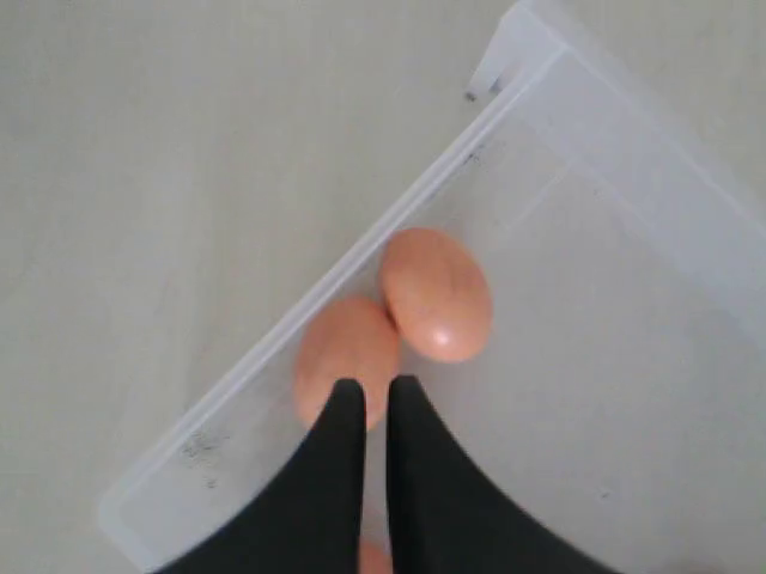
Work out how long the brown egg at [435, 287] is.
5.9 cm.

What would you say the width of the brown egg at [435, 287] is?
4.0 cm.

